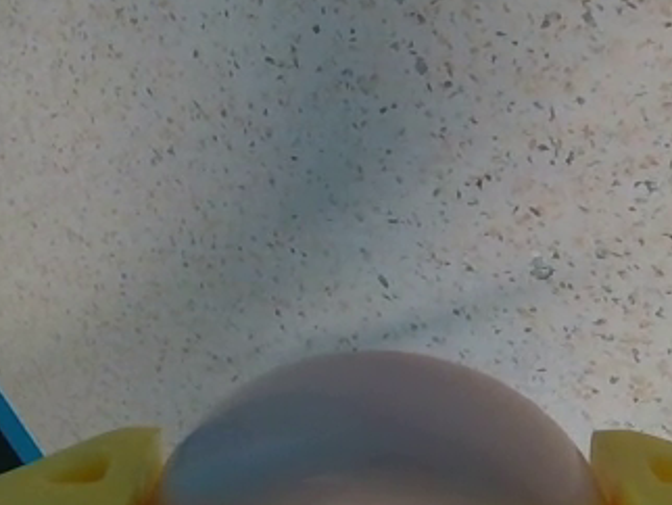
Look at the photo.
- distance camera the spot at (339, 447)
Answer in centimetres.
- About 8 centimetres.
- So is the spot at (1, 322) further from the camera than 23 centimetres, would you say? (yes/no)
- Yes
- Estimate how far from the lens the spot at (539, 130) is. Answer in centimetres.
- It's 22 centimetres away.
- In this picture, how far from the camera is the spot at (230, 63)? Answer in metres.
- Its depth is about 0.29 metres.
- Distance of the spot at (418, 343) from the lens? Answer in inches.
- Approximately 12 inches.
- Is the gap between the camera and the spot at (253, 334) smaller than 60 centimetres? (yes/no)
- Yes
